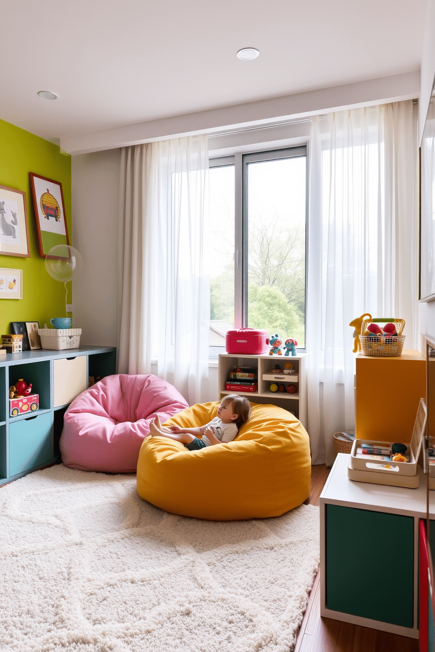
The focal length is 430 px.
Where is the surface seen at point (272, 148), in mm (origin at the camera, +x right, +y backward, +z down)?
(450, -3492, -1437)

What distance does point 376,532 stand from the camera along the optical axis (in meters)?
1.45

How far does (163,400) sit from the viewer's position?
3.20m

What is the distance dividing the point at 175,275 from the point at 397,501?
2515mm

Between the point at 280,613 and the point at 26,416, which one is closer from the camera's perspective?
the point at 280,613

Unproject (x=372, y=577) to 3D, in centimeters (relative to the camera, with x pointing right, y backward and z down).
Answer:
(52, -145, 84)

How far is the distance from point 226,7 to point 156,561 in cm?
260

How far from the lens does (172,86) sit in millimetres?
2879

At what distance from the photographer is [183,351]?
3547 mm

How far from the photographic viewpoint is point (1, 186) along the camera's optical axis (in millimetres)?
3309

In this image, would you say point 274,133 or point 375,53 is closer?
point 375,53

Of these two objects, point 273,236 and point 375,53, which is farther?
point 273,236

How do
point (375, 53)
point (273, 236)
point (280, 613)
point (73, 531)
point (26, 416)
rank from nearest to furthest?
point (280, 613)
point (73, 531)
point (375, 53)
point (26, 416)
point (273, 236)

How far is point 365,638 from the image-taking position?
143 cm

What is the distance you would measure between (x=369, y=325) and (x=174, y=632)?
1.59m

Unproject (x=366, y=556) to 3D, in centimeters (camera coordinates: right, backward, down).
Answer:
(50, -145, 78)

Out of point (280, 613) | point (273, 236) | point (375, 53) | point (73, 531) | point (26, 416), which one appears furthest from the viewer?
point (273, 236)

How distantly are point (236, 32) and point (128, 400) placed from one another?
8.37 feet

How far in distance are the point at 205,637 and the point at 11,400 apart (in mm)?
2024

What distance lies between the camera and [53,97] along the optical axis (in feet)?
9.90

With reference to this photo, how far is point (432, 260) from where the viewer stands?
1463mm

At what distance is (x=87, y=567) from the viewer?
1.80m

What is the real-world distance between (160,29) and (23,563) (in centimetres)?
267
